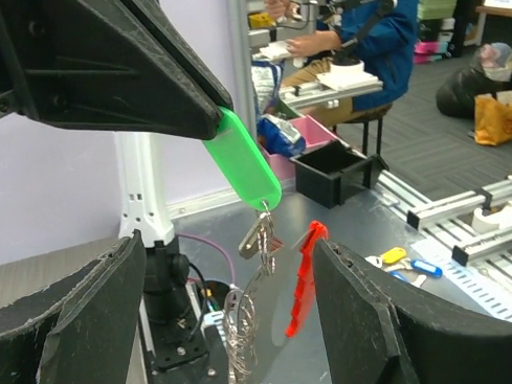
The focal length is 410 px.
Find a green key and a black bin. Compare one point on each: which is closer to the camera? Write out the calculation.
Green key: at (235, 152), depth ~ 16.2 cm
Black bin: at (320, 184), depth ~ 81.0 cm
Compare the depths: 16.2 < 81.0
Closer: green key
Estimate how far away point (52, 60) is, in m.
0.166
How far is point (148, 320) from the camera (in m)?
0.607
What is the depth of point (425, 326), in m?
0.067
